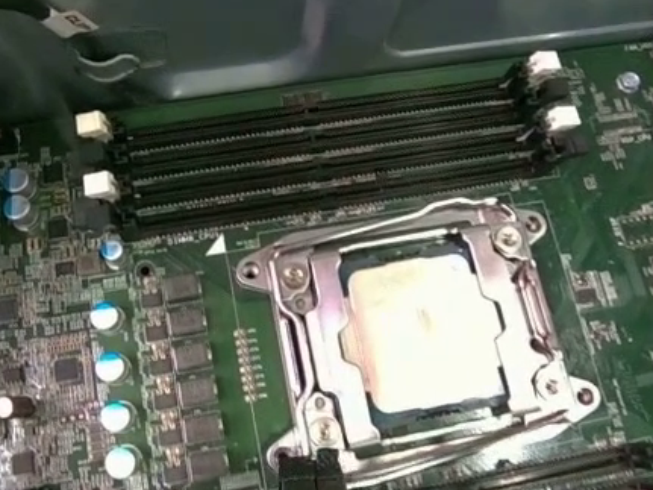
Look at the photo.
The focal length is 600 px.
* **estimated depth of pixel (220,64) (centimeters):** 19.5
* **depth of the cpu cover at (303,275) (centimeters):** 18.3
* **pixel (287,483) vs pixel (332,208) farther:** pixel (332,208)
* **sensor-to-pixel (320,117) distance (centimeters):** 20.1
